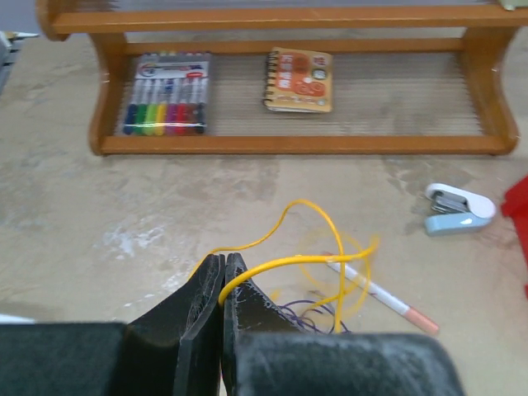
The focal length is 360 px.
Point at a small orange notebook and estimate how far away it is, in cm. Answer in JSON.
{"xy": [299, 69], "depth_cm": 46.3}
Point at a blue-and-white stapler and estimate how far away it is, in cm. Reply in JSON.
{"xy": [466, 209], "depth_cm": 37.0}
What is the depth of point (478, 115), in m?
0.447
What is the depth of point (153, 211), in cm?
40.8
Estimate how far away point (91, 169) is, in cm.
43.8
